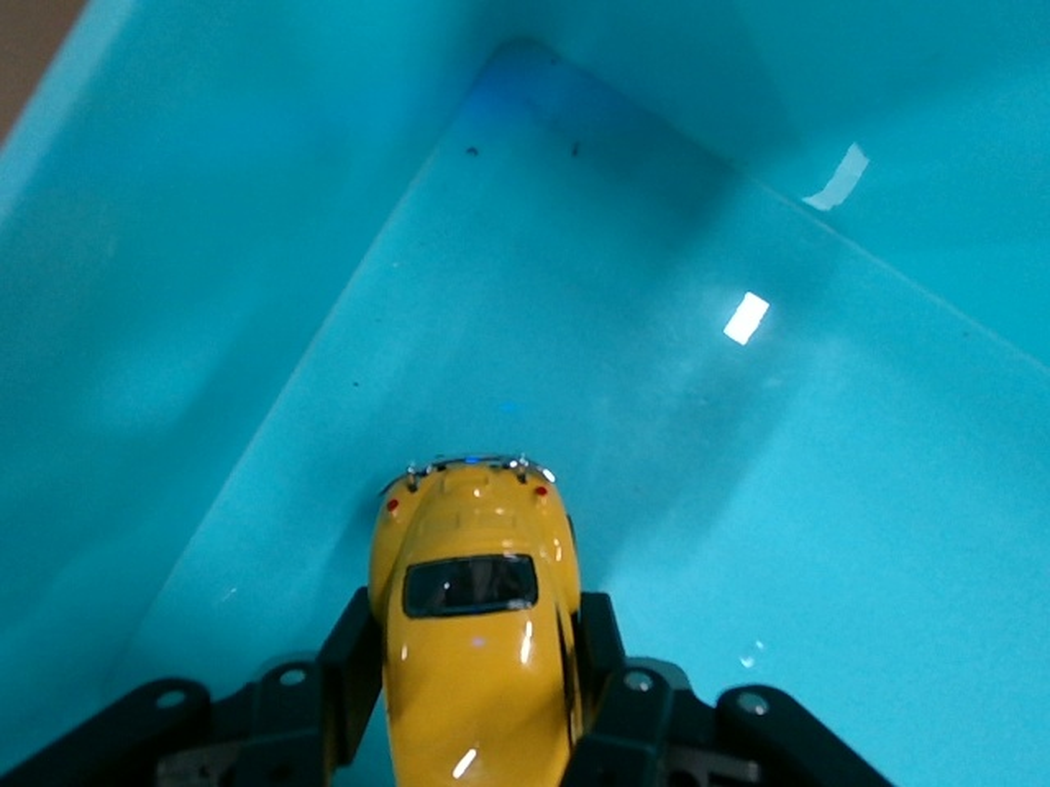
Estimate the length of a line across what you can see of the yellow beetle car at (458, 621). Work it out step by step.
Physical size ≈ 3.9 cm
Opposite edges: (380, 623), (571, 620)
Size in the image = sqrt((571 - 380)^2 + (623 - 620)^2) = 191 px
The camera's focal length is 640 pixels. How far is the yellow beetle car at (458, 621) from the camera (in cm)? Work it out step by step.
Distance = focal length * physical size / size in the image = 640 * 3.9 / 191 = 13.1 cm
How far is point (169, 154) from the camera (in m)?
0.086
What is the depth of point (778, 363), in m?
0.177
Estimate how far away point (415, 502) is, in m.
0.143
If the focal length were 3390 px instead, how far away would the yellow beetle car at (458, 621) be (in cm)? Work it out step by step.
Distance = focal length * physical size / size in the image = 3390 * 3.9 / 191 = 69.2 cm
